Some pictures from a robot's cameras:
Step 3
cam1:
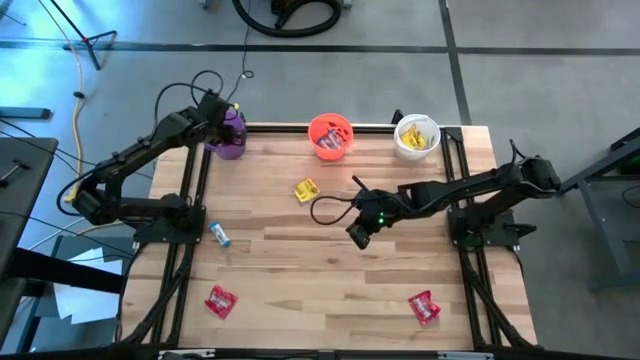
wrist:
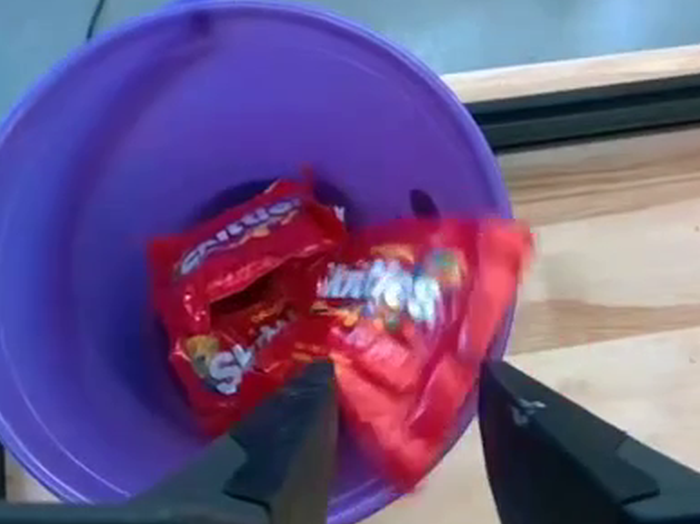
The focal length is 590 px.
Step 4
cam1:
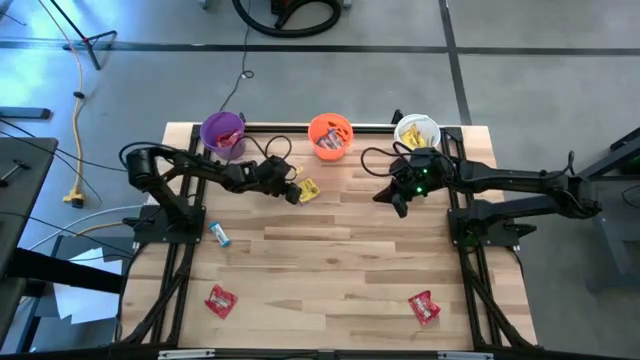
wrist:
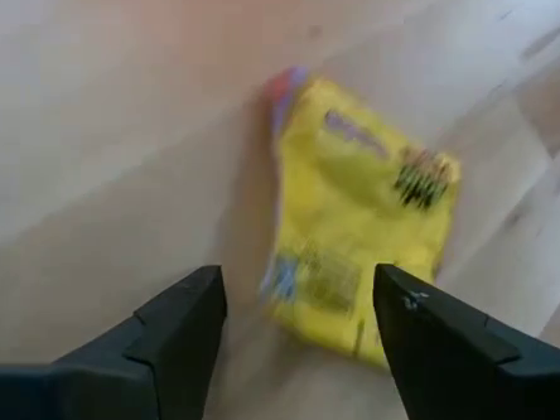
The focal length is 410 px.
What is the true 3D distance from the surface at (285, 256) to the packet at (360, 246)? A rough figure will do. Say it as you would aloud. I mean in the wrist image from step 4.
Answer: Three centimetres
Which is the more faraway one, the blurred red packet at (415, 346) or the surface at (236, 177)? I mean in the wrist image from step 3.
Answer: The surface at (236, 177)
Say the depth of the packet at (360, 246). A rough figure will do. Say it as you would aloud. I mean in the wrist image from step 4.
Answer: Twelve centimetres
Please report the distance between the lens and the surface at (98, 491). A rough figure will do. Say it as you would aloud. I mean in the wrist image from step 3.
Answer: Fourteen centimetres
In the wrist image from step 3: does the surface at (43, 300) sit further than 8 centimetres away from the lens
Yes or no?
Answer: Yes
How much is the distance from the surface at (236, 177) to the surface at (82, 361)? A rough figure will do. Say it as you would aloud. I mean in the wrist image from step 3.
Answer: Eight centimetres
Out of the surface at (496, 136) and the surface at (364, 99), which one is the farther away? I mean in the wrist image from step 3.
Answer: The surface at (496, 136)
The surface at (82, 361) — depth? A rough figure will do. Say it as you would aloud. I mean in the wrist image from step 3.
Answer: Nineteen centimetres
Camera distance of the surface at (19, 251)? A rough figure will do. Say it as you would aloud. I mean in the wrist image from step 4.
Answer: Nine centimetres
